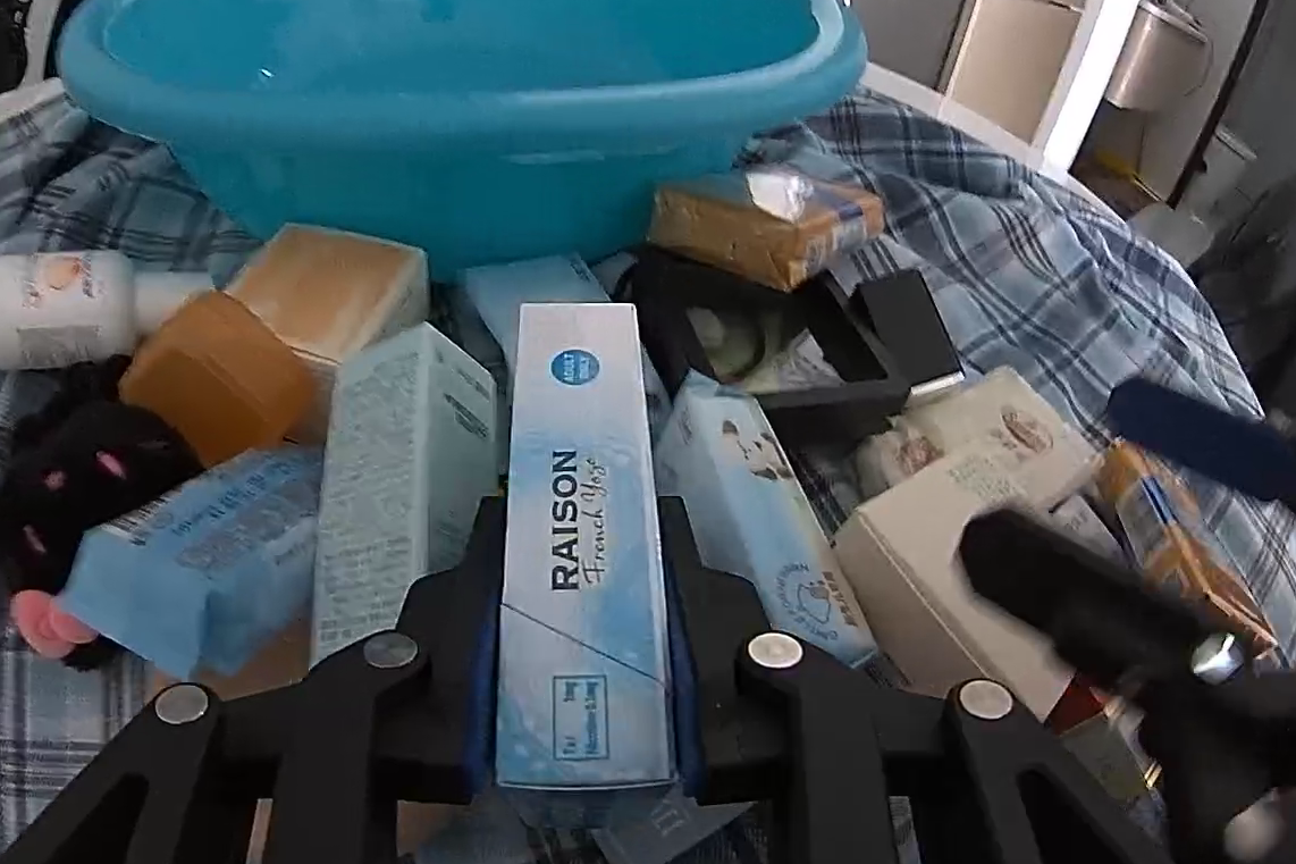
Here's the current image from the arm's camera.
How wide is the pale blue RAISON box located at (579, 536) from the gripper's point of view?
2.2 centimeters.
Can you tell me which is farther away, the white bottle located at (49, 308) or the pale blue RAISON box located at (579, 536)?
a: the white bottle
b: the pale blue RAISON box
a
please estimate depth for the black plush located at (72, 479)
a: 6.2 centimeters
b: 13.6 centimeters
b
